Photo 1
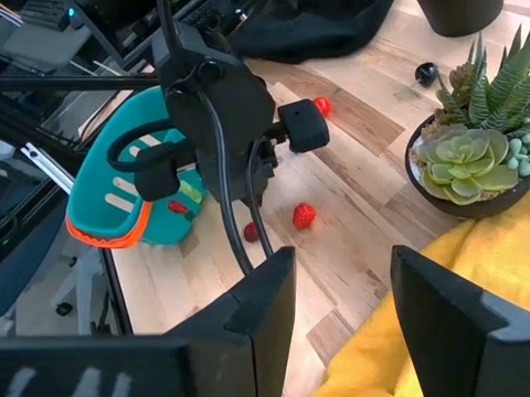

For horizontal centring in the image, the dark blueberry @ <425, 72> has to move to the left.
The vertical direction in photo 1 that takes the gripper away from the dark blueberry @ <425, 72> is down.
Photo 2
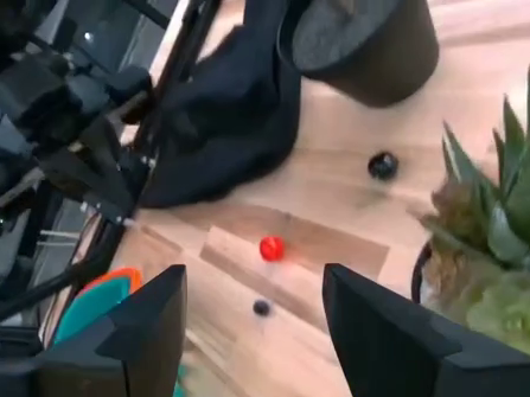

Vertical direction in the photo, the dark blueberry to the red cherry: down.
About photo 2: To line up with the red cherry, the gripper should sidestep right.
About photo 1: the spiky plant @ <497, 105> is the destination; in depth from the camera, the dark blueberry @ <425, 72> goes closer
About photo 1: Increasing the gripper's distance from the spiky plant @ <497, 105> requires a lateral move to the left.
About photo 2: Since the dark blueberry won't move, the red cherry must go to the right in the image to meet it.
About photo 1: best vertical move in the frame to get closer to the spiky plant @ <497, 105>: up
